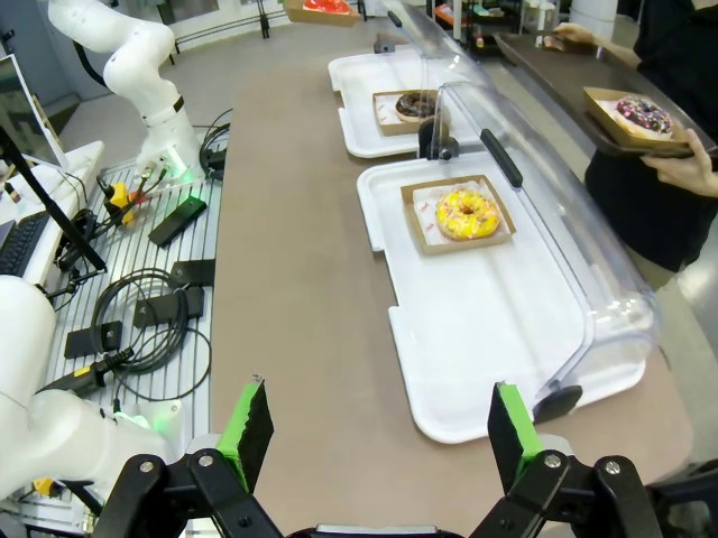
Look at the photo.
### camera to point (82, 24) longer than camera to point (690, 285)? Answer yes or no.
no

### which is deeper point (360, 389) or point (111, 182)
point (111, 182)

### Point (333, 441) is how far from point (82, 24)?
~95 centimeters

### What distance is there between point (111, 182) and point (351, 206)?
~84 centimeters

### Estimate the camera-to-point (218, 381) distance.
~49 centimeters

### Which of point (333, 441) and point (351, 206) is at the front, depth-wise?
point (333, 441)

